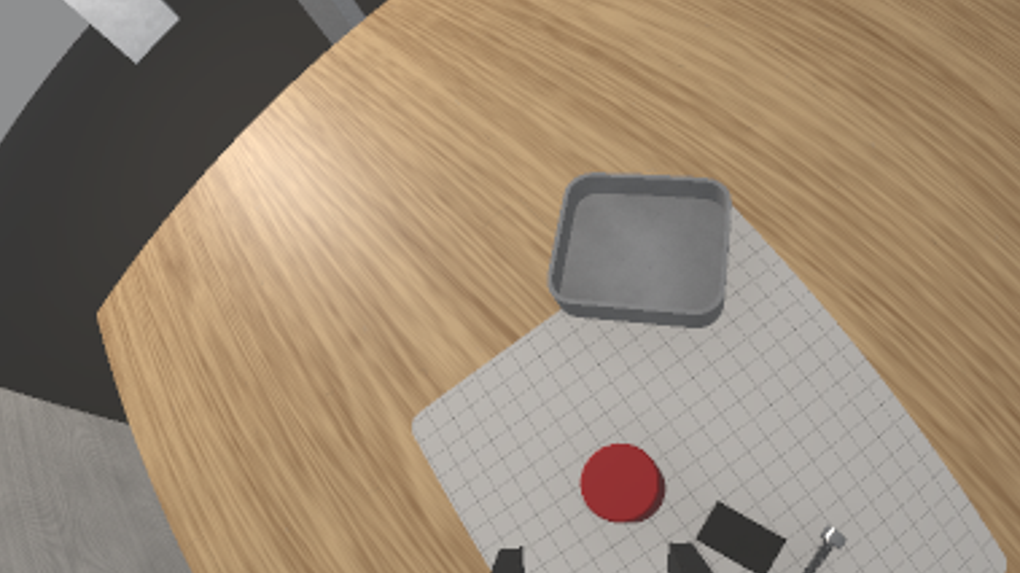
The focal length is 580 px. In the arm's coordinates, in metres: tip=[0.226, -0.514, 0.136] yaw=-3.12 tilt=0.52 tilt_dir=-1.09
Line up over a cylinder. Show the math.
Cylinder: at (623, 485)
Spot straight below the gripper: (654, 541)
Error right in the picture ~ -0.010 m
Error up in the picture ~ 0.030 m
Picture right, in the arm's axes = (cos(yaw), sin(yaw)) = (cos(-3.12), sin(-3.12)) = (-1.000, -0.022)
Picture up, in the arm's axes = (-sin(yaw), cos(yaw)) = (0.022, -1.000)
Move = error right * picture right + error up * picture up = -0.010 * (-1.000, -0.022) + 0.030 * (0.022, -1.000) = (0.011, -0.030) m
New position = tip + move = (0.226, -0.514) + (0.011, -0.030) = (0.237, -0.544) m
Distance to move = sqrt(0.011**2 + (-0.030)**2) = 0.032 m
Lined up to begin with (within 0.02 m)? 0.032 >= 0.02, so no
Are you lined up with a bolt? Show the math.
Bolt: at (814, 566)
Spot straight below the gripper: (654, 541)
Error right in the picture ~ 0.093 m
Error up in the picture ~ -0.021 m
Picture right, in the arm's axes = (cos(yaw), sin(yaw)) = (cos(-3.12), sin(-3.12)) = (-1.000, -0.022)
Picture up, in the arm's axes = (-sin(yaw), cos(yaw)) = (0.022, -1.000)
Move = error right * picture right + error up * picture up = 0.093 * (-1.000, -0.022) + (-0.021) * (0.022, -1.000) = (-0.093, 0.019) m
New position = tip + move = (0.226, -0.514) + (-0.093, 0.019) = (0.133, -0.495) m
Distance to move = sqrt((-0.093)**2 + 0.019**2) = 0.095 m
Lined up (within 0.02 m)? 0.095 >= 0.02, so no
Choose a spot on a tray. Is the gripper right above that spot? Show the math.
Tray: at (641, 248)
Spot straight below the gripper: (654, 541)
Error right in the picture ~ 0.002 m
Error up in the picture ~ 0.188 m
Picture right, in the arm's axes = (cos(yaw), sin(yaw)) = (cos(-3.12), sin(-3.12)) = (-1.000, -0.022)
Picture up, in the arm's axes = (-sin(yaw), cos(yaw)) = (0.022, -1.000)
Move = error right * picture right + error up * picture up = 0.002 * (-1.000, -0.022) + 0.188 * (0.022, -1.000) = (0.002, -0.188) m
New position = tip + move = (0.226, -0.514) + (0.002, -0.188) = (0.228, -0.702) m
Distance to move = sqrt(0.002**2 + (-0.188)**2) = 0.188 m
Lined up (within 0.02 m)? 0.188 >= 0.02, so no
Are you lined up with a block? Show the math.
Block: at (741, 539)
Spot straight below the gripper: (654, 541)
Error right in the picture ~ 0.051 m
Error up in the picture ~ -0.002 m
Picture right, in the arm's axes = (cos(yaw), sin(yaw)) = (cos(-3.12), sin(-3.12)) = (-1.000, -0.022)
Picture up, in the arm's axes = (-sin(yaw), cos(yaw)) = (0.022, -1.000)
Move = error right * picture right + error up * picture up = 0.051 * (-1.000, -0.022) + (-0.002) * (0.022, -1.000) = (-0.051, 0.001) m
New position = tip + move = (0.226, -0.514) + (-0.051, 0.001) = (0.175, -0.513) m
Distance to move = sqrt((-0.051)**2 + 0.001**2) = 0.051 m
Lined up (within 0.02 m)? 0.051 >= 0.02, so no
